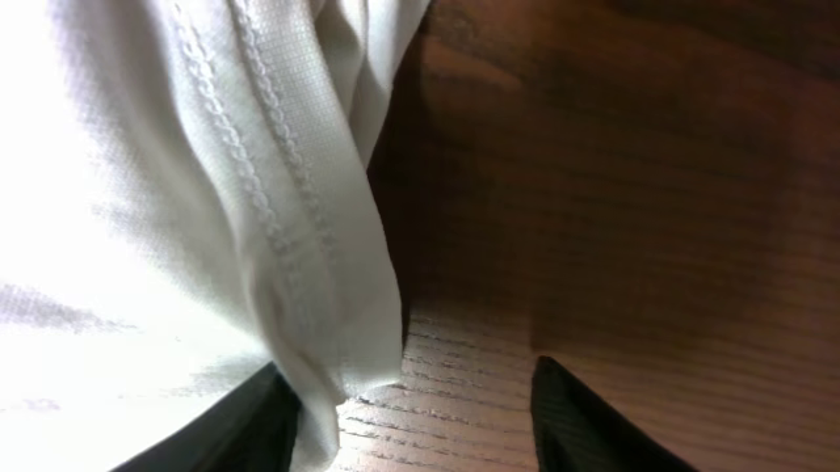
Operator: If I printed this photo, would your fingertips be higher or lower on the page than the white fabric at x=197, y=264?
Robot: The fingertips are lower in the photo.
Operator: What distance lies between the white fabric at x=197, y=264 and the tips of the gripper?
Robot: It's 56 millimeters.
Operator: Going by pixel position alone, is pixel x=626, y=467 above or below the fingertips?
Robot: Pixel x=626, y=467 appears below the fingertips in the camera image.
